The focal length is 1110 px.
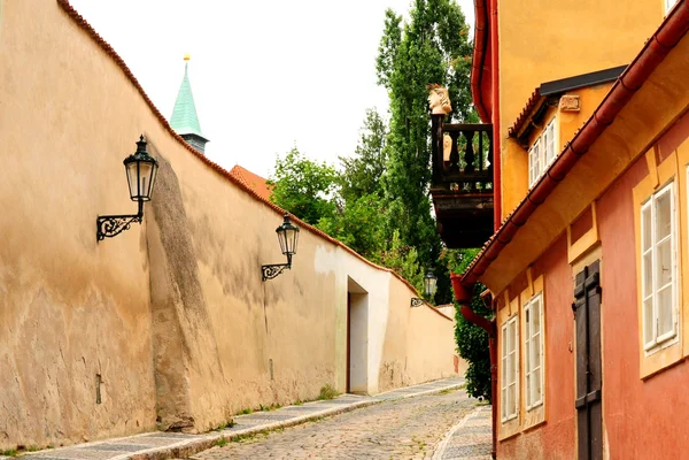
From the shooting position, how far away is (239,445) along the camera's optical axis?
15242mm

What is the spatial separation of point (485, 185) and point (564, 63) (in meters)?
2.38

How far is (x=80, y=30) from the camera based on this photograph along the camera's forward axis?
13062 mm

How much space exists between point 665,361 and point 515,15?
9.16m

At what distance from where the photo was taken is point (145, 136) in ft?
50.7

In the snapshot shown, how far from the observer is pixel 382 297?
3102 cm

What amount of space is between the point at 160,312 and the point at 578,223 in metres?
7.68

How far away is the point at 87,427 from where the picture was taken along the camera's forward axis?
1286cm

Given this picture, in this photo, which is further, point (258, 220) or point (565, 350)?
point (258, 220)

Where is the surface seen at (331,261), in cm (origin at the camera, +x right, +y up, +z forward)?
(-32, -76, 2680)

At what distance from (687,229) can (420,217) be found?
3913 centimetres

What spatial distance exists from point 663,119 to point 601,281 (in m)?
2.04

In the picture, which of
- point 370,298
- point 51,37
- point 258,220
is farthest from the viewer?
point 370,298

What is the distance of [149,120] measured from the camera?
15.8m

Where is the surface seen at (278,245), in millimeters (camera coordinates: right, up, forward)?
(-1354, -318, 22719)

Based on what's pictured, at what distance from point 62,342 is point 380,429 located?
7435 mm

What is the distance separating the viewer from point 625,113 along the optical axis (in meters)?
7.18

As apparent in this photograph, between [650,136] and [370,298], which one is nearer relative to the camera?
[650,136]

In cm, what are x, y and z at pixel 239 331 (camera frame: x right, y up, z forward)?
(-187, -181, 1970)

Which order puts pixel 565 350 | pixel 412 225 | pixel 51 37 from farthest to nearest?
pixel 412 225 → pixel 51 37 → pixel 565 350

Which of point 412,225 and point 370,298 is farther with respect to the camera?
point 412,225

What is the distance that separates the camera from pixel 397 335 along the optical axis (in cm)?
3266

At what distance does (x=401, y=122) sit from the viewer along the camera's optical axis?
4722 centimetres
